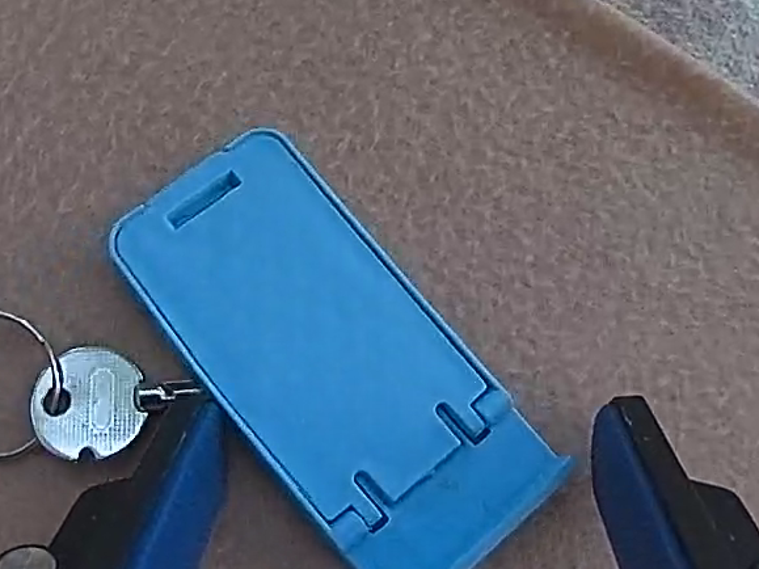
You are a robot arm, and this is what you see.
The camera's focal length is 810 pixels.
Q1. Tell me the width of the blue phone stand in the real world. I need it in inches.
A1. 1.4 inches.

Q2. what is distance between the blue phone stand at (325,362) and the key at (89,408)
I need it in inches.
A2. 1.5 inches.

